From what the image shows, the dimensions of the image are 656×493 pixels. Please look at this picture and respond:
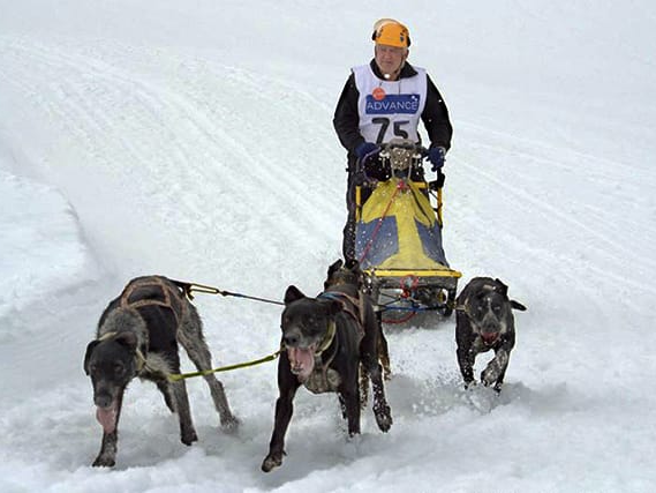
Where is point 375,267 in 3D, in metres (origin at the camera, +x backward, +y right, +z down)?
(-6.90, 0.31, 0.13)

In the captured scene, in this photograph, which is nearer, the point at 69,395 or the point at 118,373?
the point at 118,373

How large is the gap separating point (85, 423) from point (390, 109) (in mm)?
3266

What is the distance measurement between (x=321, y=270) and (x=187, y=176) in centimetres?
361

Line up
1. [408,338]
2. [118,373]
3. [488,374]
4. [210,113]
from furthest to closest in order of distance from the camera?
[210,113] → [408,338] → [488,374] → [118,373]

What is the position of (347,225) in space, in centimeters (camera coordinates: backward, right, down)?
(-773, 14, -15)

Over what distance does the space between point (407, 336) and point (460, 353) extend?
1205 millimetres

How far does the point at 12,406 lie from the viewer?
547cm

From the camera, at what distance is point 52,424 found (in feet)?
17.5

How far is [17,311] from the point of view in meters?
6.19

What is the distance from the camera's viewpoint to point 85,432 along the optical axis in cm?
529

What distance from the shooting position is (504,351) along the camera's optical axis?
5.72 m

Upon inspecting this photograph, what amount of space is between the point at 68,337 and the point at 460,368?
239 cm

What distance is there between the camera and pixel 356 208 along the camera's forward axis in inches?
295

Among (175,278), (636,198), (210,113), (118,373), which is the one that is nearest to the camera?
(118,373)

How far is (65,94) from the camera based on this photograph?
52.8 feet

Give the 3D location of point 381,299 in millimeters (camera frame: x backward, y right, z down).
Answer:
(-7361, 365, 365)

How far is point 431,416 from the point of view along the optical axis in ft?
18.4

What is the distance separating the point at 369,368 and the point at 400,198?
206 centimetres

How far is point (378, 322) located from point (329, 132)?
7.99 metres

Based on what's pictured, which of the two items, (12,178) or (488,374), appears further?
(12,178)

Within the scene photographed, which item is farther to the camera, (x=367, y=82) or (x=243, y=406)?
(x=367, y=82)

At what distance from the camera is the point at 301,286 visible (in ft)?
27.6
